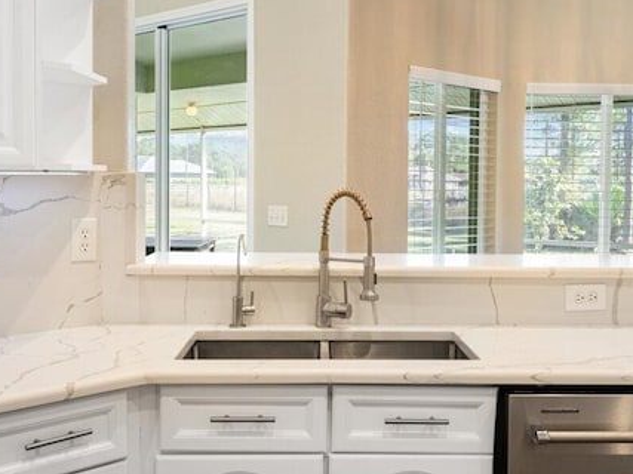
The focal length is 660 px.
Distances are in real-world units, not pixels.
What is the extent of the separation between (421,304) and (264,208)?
5.83 feet

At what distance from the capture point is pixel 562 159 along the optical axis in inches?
193

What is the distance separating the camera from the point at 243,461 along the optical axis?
156cm

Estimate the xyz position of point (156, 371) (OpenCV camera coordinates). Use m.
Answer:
(-0.36, 0.30, 1.54)

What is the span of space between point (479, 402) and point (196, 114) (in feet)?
9.95

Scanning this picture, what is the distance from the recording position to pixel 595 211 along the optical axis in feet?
16.2

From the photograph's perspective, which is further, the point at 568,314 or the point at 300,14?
the point at 300,14

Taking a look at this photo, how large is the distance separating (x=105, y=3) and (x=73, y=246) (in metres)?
0.72

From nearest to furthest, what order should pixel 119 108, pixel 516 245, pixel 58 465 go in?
pixel 58 465 → pixel 119 108 → pixel 516 245

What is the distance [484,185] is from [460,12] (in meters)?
1.19

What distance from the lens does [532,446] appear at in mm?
1526

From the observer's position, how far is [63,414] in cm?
144

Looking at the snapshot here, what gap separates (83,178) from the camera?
196 centimetres

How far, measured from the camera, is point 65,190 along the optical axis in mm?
1931

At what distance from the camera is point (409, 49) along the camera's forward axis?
12.3 ft

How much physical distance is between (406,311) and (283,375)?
63 cm

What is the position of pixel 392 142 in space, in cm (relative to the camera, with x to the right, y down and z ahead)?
(42, -53, 368)

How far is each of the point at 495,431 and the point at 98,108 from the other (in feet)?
4.62

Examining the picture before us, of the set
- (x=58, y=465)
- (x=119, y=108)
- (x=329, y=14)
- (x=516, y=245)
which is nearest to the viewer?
(x=58, y=465)

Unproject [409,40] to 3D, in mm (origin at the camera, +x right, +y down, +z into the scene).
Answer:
(536, -1126, 3754)

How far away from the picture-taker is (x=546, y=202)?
4854mm

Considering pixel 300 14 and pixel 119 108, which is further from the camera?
pixel 300 14
